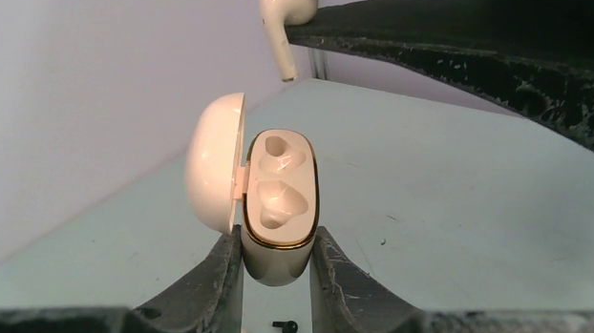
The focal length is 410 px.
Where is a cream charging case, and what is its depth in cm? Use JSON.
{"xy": [272, 181], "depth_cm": 12.7}
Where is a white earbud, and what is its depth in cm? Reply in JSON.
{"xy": [289, 2], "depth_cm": 12.3}
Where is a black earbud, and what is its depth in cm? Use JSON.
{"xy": [289, 326], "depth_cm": 43.3}
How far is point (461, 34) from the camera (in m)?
0.108
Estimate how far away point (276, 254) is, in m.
0.116
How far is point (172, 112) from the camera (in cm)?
76.2
